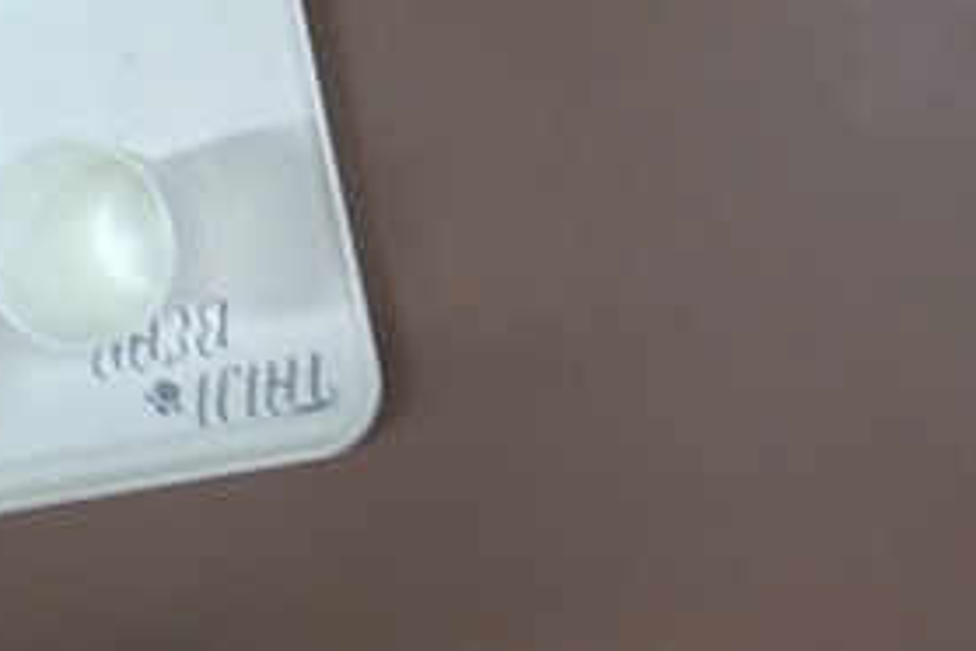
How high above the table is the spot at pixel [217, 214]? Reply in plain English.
Relative to the table, the height of the spot at pixel [217, 214] is 0 millimetres.
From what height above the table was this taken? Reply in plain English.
The lens's height over the table is 564 millimetres.
